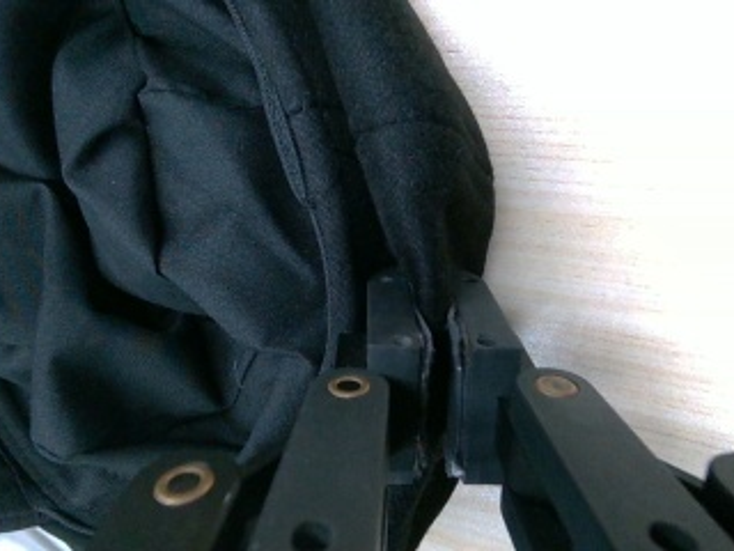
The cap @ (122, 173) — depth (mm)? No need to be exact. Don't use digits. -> One hundred six millimetres.
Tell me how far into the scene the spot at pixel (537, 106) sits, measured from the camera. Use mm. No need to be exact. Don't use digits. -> One hundred twenty-three millimetres.
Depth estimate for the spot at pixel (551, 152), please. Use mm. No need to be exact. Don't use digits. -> One hundred twenty-three millimetres.
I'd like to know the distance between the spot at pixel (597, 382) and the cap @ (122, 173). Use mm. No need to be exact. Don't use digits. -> One hundred twenty-five millimetres.
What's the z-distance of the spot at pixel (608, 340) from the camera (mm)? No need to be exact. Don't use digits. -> One hundred twenty-six millimetres.
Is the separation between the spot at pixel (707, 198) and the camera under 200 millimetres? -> Yes.
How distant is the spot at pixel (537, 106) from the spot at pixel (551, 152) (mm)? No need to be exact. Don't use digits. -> Twelve millimetres.
